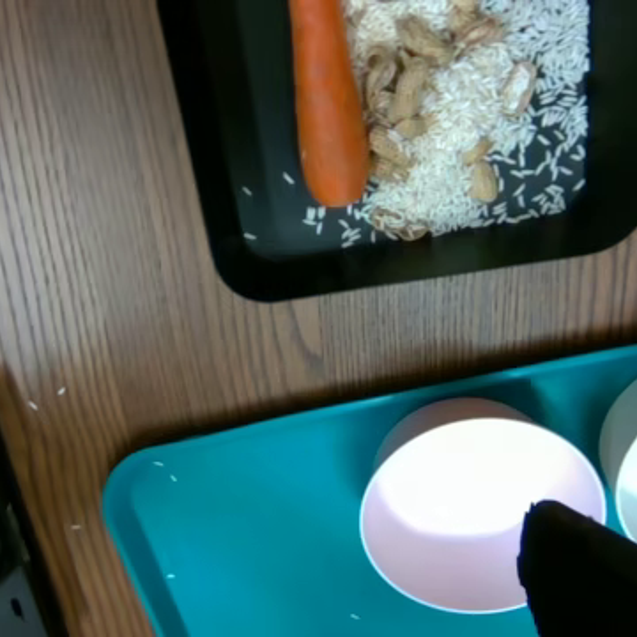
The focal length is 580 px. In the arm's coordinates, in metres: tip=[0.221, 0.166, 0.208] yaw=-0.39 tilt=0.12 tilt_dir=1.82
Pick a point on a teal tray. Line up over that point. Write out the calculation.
Teal tray: pixel (230, 505)
Going straight down, the gripper lands at: (279, 240)
Offset right in the picture ≈ -0.025 m
Offset up in the picture ≈ -0.167 m
Picture right, in the arm's axes = (cos(yaw), sin(yaw)) = (cos(-0.39), sin(-0.39)) = (0.925, -0.380)
Picture up, in the arm's axes = (-sin(yaw), cos(yaw)) = (0.380, 0.925)
Move = offset right × picture right + offset up × picture up = -0.025 × (0.925, -0.380) + (-0.167) × (0.380, 0.925) = (-0.087, -0.145) m
Goal = tip + move = (0.221, 0.166) + (-0.087, -0.145) = (0.134, 0.021) m
Length of the move = √((-0.087)² + (-0.145)²) = 0.169 m
Already lined up (within 0.02 m)? 0.169 ≥ 0.02, so no
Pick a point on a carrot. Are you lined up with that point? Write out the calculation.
Carrot: pixel (328, 103)
Going straight down, the gripper lands at: (279, 240)
Offset right in the picture ≈ 0.020 m
Offset up in the picture ≈ 0.067 m
Picture right, in the arm's axes = (cos(yaw), sin(yaw)) = (cos(-0.39), sin(-0.39)) = (0.925, -0.380)
Picture up, in the arm's axes = (-sin(yaw), cos(yaw)) = (0.380, 0.925)
Move = offset right × picture right + offset up × picture up = 0.020 × (0.925, -0.380) + 0.067 × (0.380, 0.925) = (0.044, 0.054) m
Goal = tip + move = (0.221, 0.166) + (0.044, 0.054) = (0.265, 0.220) m
Length of the move = √(0.044² + 0.054²) = 0.070 m
Lined up (within 0.02 m)? 0.070 ≥ 0.02, so no
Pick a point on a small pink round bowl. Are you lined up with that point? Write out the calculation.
Small pink round bowl: pixel (473, 462)
Going straight down, the gripper lands at: (279, 240)
Offset right in the picture ≈ 0.114 m
Offset up in the picture ≈ -0.124 m
Picture right, in the arm's axes = (cos(yaw), sin(yaw)) = (cos(-0.39), sin(-0.39)) = (0.925, -0.380)
Picture up, in the arm's axes = (-sin(yaw), cos(yaw)) = (0.380, 0.925)
Move = offset right × picture right + offset up × picture up = 0.114 × (0.925, -0.380) + (-0.124) × (0.380, 0.925) = (0.058, -0.158) m
Goal = tip + move = (0.221, 0.166) + (0.058, -0.158) = (0.279, 0.008) m
Length of the move = √(0.058² + (-0.158)²) = 0.168 m
Lined up (within 0.02 m)? 0.168 ≥ 0.02, so no
